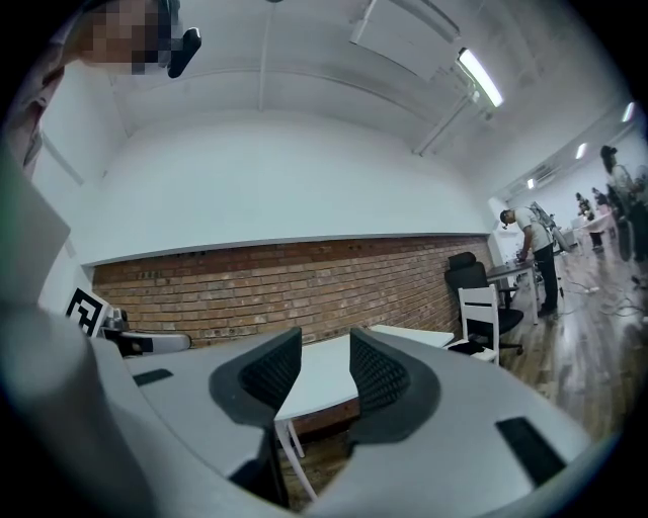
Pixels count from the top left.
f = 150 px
The point at 264,140 lies at roughly 1.126 m from the camera.
Measured point to point, the point at 209,133 and the point at 264,140 are 0.585 m apart.
The point at 340,371 appears at a camera distance of 0.492 m.
The 3D distance between the point at 447,172 and the point at 224,312 comes to 3.567 m.
The distance between the lens and the point at 412,354 is 0.064 m.
The real-world distance between the point at 412,354 and the point at 376,173 is approximately 1.650 m.
The point at 224,312 lies at roughly 0.809 m from the camera.
The picture puts the point at 209,133 at a depth of 0.993 m.
